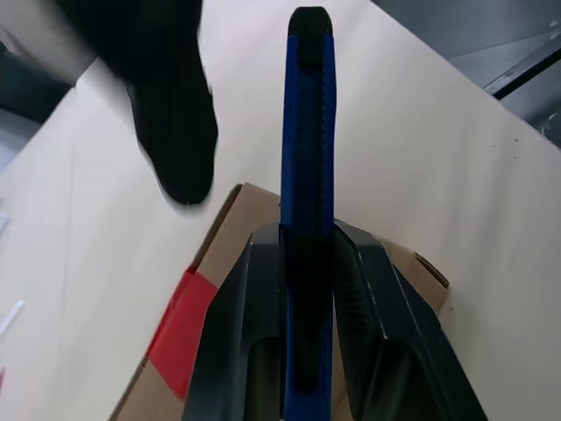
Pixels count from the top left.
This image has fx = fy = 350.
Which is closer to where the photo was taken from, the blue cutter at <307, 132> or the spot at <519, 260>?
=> blue cutter at <307, 132>
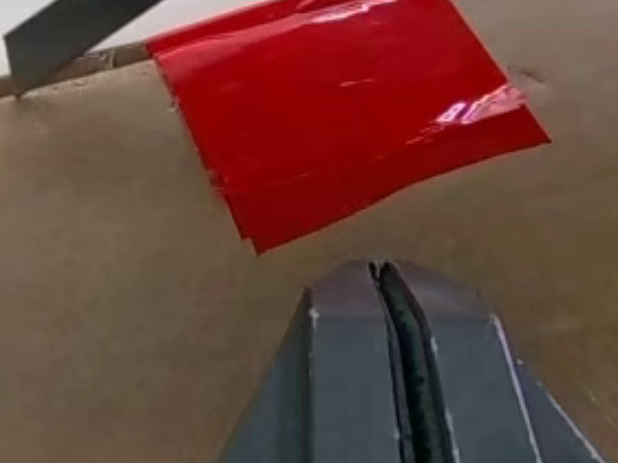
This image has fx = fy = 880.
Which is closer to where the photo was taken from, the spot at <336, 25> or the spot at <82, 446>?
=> spot at <82, 446>
